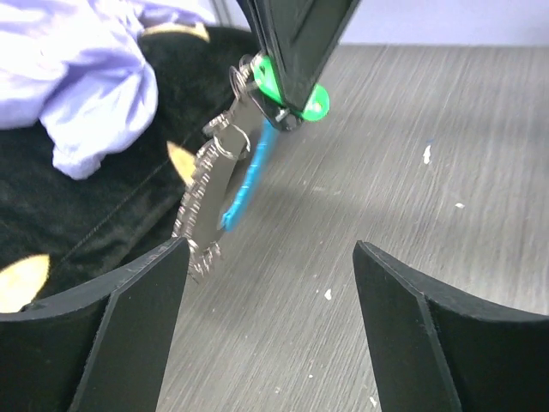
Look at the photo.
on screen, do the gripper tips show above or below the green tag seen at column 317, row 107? Below.
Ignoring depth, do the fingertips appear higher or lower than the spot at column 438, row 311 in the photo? Higher.
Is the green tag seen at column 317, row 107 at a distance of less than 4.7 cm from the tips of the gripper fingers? No.
